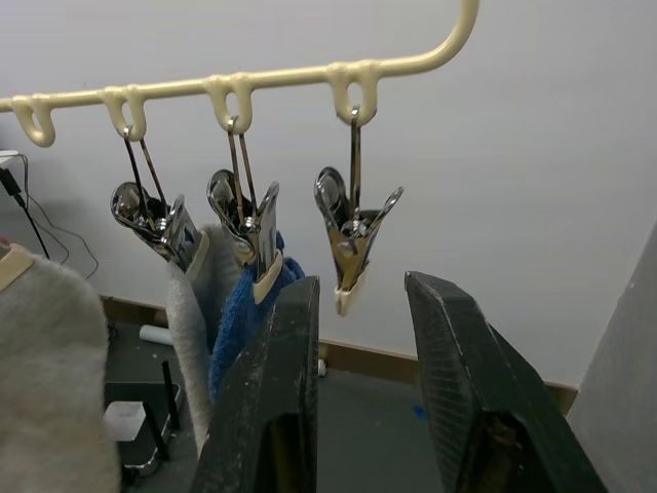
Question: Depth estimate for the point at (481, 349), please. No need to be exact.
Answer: about 7 cm

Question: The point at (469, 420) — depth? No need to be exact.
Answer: about 6 cm

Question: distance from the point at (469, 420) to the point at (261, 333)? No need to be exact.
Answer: about 4 cm

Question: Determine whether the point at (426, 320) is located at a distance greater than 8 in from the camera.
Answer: no

